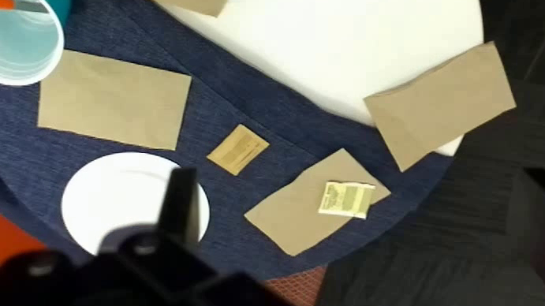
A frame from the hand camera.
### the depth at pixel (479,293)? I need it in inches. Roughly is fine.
About 79 inches from the camera.

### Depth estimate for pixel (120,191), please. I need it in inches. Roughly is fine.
The depth is 29 inches.

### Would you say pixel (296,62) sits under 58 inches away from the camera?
Yes

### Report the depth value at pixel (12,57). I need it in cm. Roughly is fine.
Its depth is about 55 centimeters.

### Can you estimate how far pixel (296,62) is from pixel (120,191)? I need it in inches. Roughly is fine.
Roughly 11 inches in a straight line.

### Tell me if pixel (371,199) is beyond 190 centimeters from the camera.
No

